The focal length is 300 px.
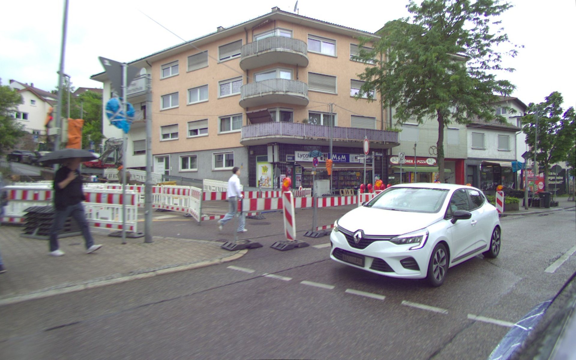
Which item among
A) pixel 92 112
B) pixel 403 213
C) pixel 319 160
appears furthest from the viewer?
pixel 92 112

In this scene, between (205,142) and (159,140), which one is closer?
(205,142)

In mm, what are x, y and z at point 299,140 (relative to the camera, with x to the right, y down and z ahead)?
(1054, -2402, 20530)

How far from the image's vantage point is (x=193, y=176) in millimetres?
25181

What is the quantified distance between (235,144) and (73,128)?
15450 millimetres

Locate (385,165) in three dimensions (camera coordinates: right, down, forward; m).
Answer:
(8.29, -0.86, 24.34)

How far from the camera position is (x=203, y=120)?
24.6m

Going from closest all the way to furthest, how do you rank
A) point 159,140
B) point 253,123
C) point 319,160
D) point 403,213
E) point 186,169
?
point 403,213 → point 253,123 → point 319,160 → point 186,169 → point 159,140

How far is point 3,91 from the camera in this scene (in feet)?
81.4

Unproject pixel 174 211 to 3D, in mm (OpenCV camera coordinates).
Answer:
(-4442, 1354, 12027)

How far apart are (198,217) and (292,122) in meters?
11.9

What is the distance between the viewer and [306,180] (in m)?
23.4

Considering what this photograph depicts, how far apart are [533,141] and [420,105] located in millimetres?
13484

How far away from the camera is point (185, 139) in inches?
1006

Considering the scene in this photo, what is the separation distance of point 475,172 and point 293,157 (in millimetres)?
19599

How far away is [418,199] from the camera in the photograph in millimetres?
5951

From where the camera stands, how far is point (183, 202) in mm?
11553

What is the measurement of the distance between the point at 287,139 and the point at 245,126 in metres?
3.06

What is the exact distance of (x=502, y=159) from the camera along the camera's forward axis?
97.4ft

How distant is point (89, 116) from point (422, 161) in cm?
3812

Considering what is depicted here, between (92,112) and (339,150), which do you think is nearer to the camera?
(339,150)

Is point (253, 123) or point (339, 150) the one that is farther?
point (339, 150)

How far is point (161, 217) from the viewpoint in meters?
10.3
